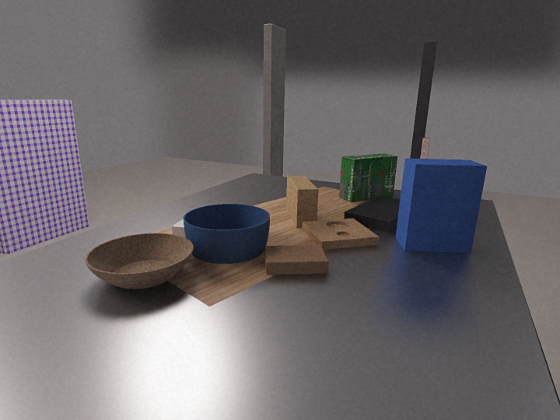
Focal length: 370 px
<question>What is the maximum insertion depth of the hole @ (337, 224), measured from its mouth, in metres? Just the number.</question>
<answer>0.006</answer>
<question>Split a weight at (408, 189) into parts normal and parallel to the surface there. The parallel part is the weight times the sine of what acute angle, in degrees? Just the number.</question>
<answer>89</answer>
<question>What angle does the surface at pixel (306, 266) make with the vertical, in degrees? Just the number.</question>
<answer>1</answer>
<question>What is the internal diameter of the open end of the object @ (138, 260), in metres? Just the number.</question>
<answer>0.121</answer>
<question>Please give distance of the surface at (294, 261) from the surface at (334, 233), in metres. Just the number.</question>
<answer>0.134</answer>
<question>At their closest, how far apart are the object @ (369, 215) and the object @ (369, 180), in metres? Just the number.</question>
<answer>0.038</answer>
